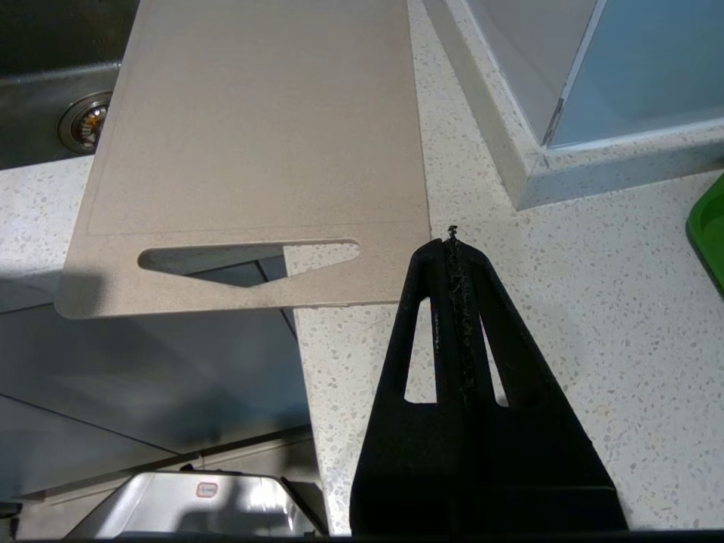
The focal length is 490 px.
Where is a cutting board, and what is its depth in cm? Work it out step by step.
Position in the image: (258, 155)
Edges: (94, 160), (420, 143)
Size in pixels = √((420 - 94)² + (160 - 143)²) = 326 px
Real size ≈ 25.4 cm
Distance = focal length · real size / size in pixels = 490 · 25.4 / 326 = 38.2 cm
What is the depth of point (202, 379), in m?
0.65
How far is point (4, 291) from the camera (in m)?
0.34
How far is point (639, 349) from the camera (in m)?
0.32
